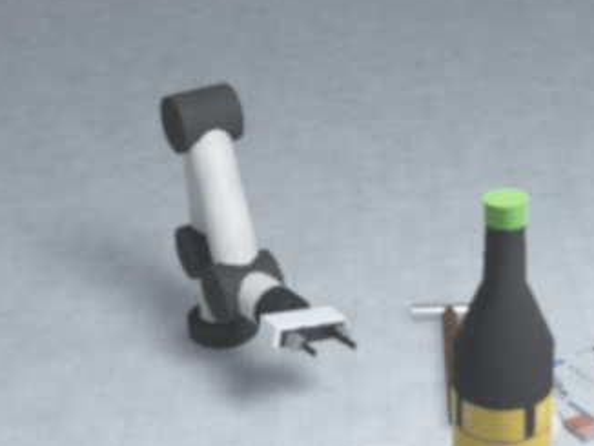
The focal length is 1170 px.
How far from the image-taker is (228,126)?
161.6cm

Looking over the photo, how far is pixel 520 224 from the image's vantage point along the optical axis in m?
0.793

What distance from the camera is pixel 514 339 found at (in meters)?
0.811

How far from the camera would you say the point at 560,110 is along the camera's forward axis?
2588mm

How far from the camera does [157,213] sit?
7.258 ft

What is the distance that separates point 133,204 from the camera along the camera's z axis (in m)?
2.258

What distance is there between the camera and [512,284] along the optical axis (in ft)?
2.654

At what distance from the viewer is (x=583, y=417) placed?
4.892 ft

